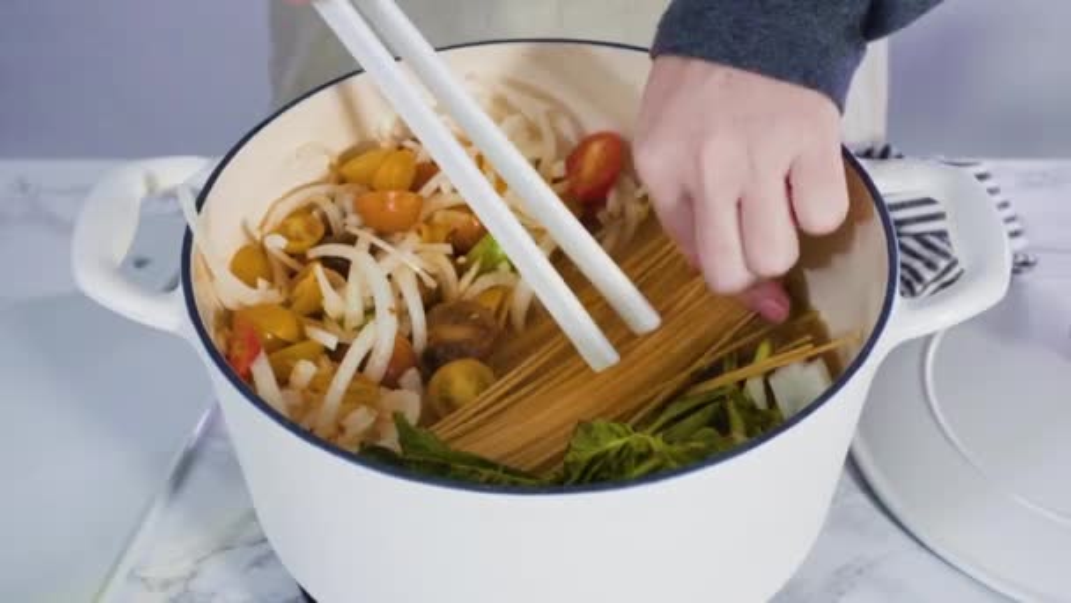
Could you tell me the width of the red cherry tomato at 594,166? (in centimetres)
1.9 centimeters
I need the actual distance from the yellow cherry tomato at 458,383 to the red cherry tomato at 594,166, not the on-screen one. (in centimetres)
11.1 centimeters
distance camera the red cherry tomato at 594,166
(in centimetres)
70.9 centimeters
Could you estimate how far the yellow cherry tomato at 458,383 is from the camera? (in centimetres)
64.3 centimeters
